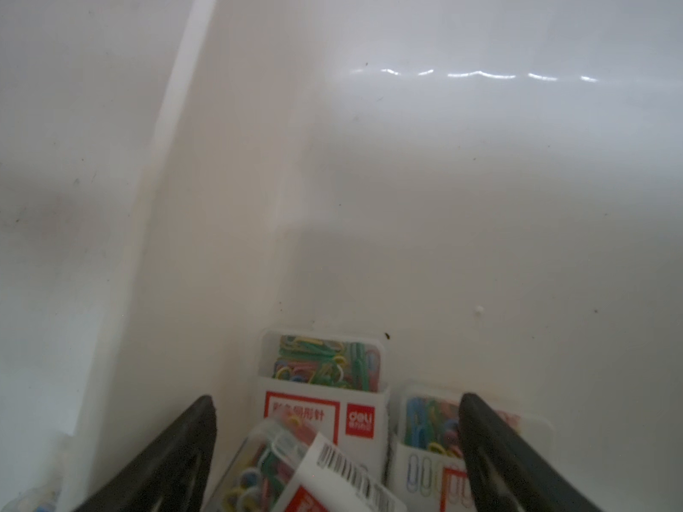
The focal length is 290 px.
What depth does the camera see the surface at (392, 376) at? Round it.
around 5 inches
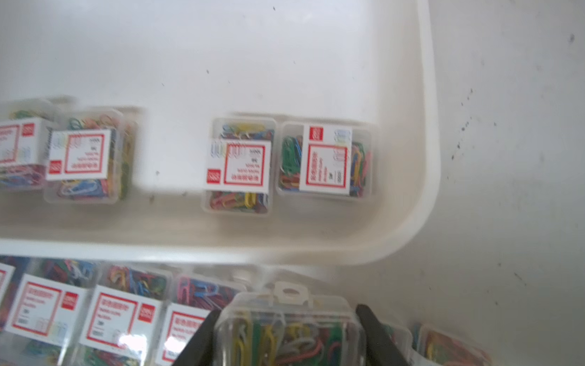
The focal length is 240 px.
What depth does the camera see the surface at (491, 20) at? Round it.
around 9 inches
